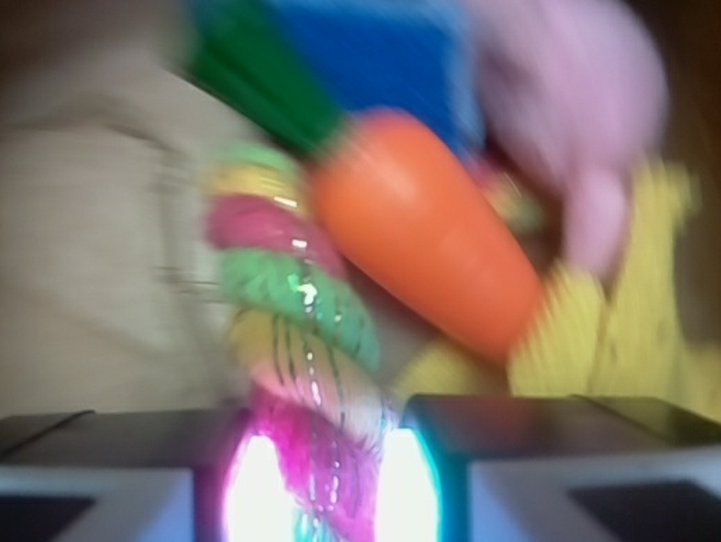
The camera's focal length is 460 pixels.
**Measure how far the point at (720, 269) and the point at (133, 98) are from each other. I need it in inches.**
6.6 inches

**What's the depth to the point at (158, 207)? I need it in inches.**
4.3 inches

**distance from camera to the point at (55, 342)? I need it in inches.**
4.3 inches

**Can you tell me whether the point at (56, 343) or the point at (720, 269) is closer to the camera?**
The point at (56, 343)

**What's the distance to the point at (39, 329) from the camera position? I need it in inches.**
4.2 inches

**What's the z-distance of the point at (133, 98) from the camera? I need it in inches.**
4.3 inches

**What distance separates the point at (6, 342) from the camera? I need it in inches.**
4.2 inches

